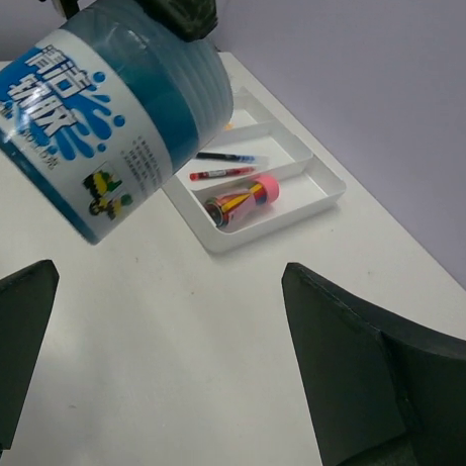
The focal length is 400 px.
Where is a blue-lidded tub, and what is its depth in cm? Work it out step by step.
Position in the image: (100, 112)
Edges: (27, 175), (176, 37)
Size in pixels = √((176 − 27)² + (175 − 37)²) = 203 px
Real size ≈ 6.0 cm
Distance = focal length × real size ÷ size in pixels = 400 × 6.0 ÷ 203 = 11.8 cm
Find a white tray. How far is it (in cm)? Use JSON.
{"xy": [309, 187], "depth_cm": 65.5}
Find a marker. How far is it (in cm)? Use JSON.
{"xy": [236, 172], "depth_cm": 61.9}
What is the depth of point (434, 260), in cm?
63.0
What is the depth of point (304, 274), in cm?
12.7
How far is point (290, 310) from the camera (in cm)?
14.0
